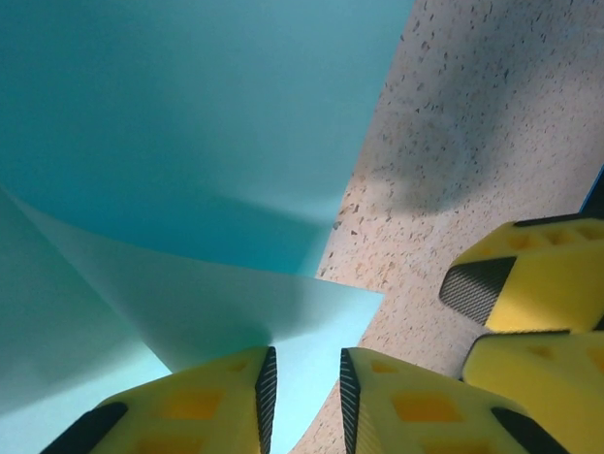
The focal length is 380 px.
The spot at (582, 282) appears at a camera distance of 123mm.
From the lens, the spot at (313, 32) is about 88mm away.
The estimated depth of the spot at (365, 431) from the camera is 62mm.
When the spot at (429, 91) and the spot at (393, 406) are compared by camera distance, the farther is the spot at (429, 91).
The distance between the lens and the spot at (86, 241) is 72mm.
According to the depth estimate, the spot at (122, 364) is 92mm from the camera.
